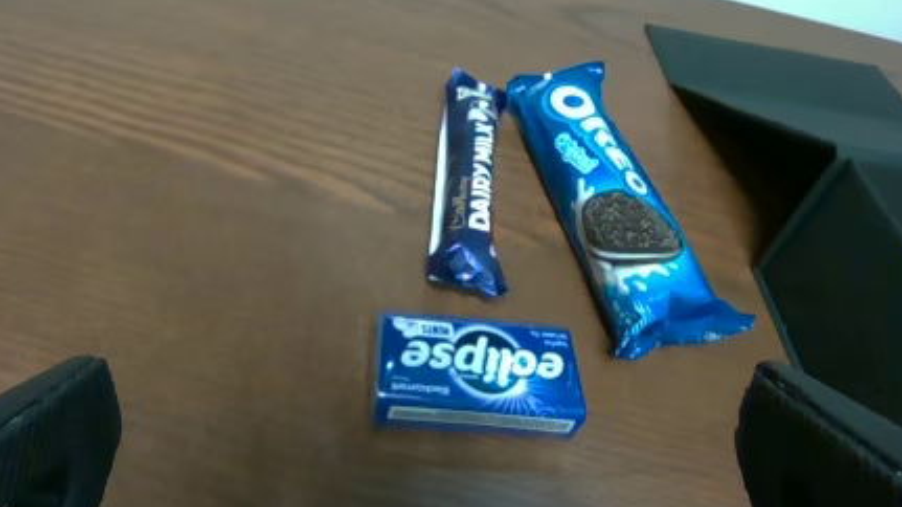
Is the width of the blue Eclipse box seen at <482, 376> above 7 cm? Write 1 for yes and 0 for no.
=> 0
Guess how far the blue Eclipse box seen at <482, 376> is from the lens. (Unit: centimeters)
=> around 24.6 cm
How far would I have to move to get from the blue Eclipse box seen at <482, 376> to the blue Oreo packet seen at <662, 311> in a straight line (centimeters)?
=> around 7.9 cm
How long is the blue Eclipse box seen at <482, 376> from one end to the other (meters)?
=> around 0.075 m
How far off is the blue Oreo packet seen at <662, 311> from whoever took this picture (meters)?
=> around 0.270 m
